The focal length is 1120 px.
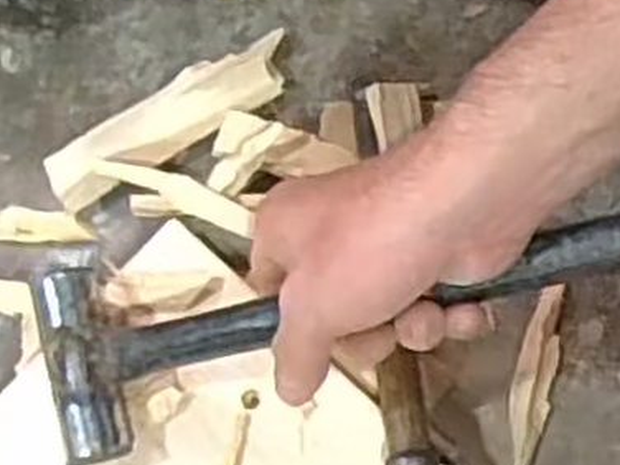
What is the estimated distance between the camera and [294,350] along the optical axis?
439 mm

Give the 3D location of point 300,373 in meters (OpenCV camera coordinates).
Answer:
(-0.004, 0.057, 0.452)

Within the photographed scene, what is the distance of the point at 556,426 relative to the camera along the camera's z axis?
1.781 ft

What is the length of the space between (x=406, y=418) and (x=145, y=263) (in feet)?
0.495

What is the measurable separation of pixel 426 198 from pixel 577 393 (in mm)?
205

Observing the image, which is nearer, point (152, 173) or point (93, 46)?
point (152, 173)

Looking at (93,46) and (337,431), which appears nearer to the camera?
(337,431)

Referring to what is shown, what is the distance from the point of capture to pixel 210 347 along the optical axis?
19.25 inches

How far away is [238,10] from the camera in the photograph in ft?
2.046

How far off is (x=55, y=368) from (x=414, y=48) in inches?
9.94

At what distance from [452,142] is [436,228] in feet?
0.102

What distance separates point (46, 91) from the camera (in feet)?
2.041

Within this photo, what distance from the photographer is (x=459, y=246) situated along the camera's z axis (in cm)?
40.1

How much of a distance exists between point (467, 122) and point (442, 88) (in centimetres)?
22.4

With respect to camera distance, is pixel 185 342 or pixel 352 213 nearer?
pixel 352 213

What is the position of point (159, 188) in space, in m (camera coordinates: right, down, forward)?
(-0.076, -0.022, 0.573)

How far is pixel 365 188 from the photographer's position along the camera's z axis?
0.405 metres

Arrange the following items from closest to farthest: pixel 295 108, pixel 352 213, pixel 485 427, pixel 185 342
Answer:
1. pixel 352 213
2. pixel 185 342
3. pixel 485 427
4. pixel 295 108

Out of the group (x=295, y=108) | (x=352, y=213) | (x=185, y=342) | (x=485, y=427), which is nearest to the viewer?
(x=352, y=213)

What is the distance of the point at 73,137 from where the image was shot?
61.3 centimetres

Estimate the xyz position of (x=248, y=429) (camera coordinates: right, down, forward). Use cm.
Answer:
(-2.9, 9.4, 53.3)

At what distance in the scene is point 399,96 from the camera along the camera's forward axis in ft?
1.895

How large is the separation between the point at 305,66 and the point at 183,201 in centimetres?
10.3
